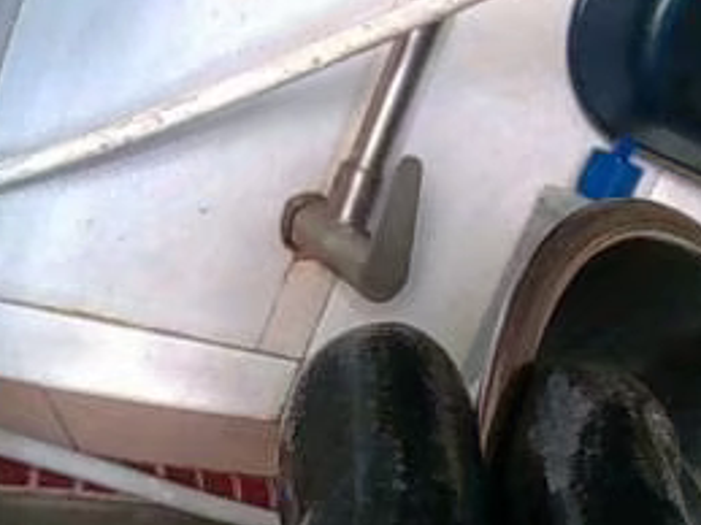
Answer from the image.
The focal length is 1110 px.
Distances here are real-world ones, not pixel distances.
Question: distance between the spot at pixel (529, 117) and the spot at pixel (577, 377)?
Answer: ~50.4 cm.

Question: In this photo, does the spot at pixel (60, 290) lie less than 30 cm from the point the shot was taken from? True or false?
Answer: False.

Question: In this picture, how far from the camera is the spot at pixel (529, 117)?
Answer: ~58.1 cm.

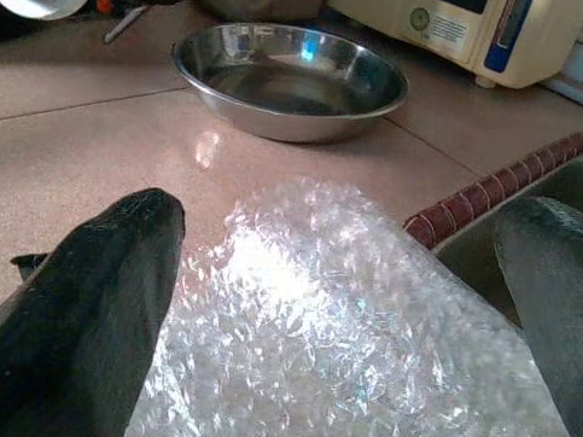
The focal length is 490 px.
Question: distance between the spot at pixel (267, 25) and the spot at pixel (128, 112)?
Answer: ~15.0 cm.

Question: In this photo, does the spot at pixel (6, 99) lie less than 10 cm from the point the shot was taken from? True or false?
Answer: False.

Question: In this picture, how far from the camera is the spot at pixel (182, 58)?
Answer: ~32.6 cm.

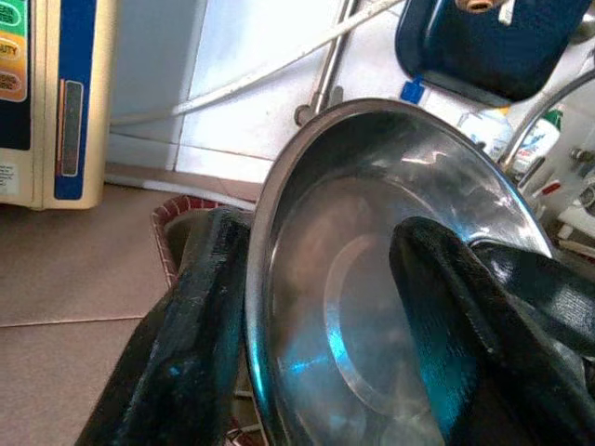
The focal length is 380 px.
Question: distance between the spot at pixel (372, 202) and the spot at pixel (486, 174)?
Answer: ~6.2 cm.

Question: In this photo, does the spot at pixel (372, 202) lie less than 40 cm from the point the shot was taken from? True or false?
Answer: True.

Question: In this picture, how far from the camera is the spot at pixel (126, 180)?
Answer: ~37.4 cm.

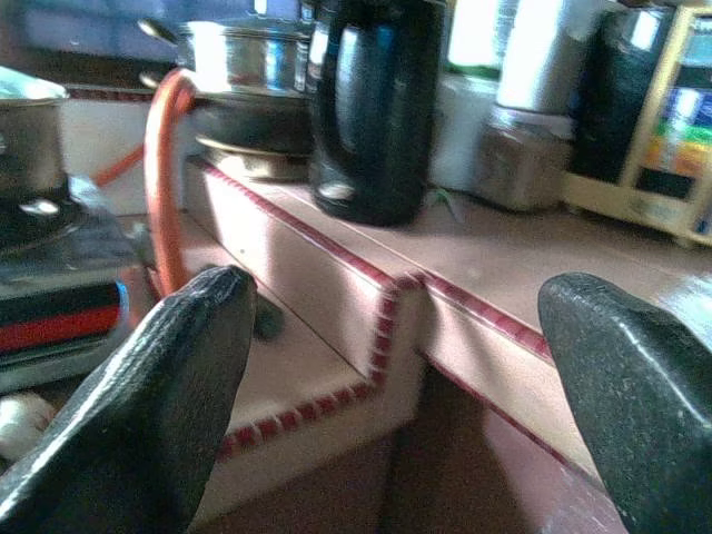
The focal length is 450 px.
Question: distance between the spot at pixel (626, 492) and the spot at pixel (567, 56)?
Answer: ~65.4 cm.

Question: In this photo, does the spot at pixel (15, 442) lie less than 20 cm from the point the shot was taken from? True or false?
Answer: False.

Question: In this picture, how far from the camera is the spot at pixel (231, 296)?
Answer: ~8.5 cm.

